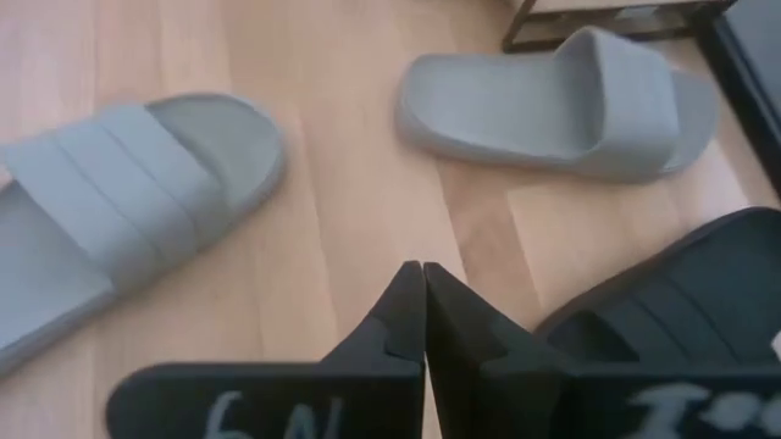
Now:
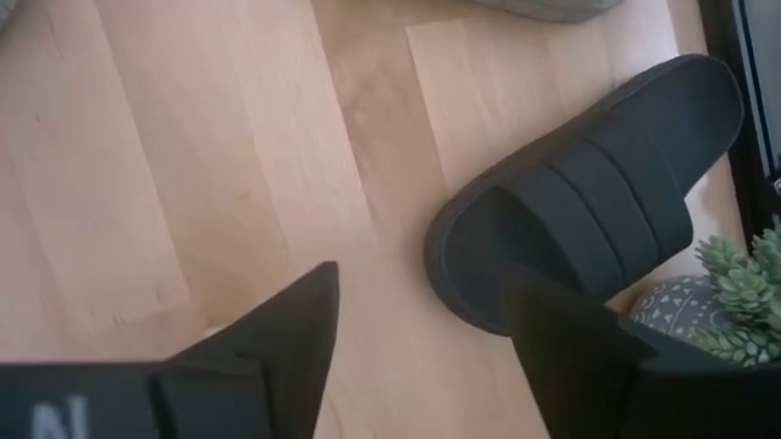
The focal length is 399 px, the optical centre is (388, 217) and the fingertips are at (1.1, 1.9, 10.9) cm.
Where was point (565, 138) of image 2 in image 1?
[643, 274]
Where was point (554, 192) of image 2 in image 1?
[636, 317]
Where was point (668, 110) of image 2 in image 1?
[739, 253]
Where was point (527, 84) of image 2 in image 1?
[607, 231]
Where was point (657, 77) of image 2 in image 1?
[723, 225]
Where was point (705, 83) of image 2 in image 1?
[775, 230]
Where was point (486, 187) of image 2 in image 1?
[575, 309]
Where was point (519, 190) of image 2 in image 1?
[604, 313]
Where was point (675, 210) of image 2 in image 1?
[759, 346]
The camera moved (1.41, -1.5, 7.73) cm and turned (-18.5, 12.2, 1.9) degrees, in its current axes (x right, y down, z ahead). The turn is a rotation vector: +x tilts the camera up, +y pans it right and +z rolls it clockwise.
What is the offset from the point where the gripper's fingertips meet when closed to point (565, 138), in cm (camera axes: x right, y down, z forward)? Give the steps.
Same point in image 1: (643, 274)
Lens distortion: small, but there's too little parallax to triangulate reliably
Estimated depth ≈ 21.0 cm
Right of the camera = (x - centre x) * depth / focal length = (565 - 388) * 21.0 / 399 = 9.3 cm
Down from the camera = (y - centre y) * depth / focal length = (138 - 217) * 21.0 / 399 = -4.2 cm
From the fingertips = (right, down, depth) - fingertips = (9.3, -4.2, 21.0) - (1.1, 1.9, 10.9) = (8.2, -6.1, 10.1) cm
Is that point where the fingertips would close? no
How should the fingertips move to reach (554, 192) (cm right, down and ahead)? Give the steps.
Same point in image 1: (636, 317)
Lens distortion: small
With the camera's turn undone = (636, 317) rotated by (18.5, -12.2, -1.9) degrees = (527, 176)
Parallax in x = 527 - 554 = -27 px
Pixels from centre = 527 - 388 = 139 px
Depth = (focal length * move right - pixels from centre * move ahead) / parallax = (399 * 1.41 - 139 * 7.73) / (-27) = (562.59 - 1074.47) / (-27) = -511.88 / (-27) = 19.0 cm
Right of the camera = (x - centre x) * depth / focal length = (554 - 388) * 19.0 / 399 = 7.9 cm
Down from the camera = (y - centre y) * depth / focal length = (192 - 217) * 19.0 / 399 = -1.2 cm
From the fingertips = (right, down, depth) - fingertips = (7.9, -1.2, 19.0) - (1.1, 1.9, 10.9) = (6.8, -3.1, 8.1) cm
Is that point where the fingertips would close? no
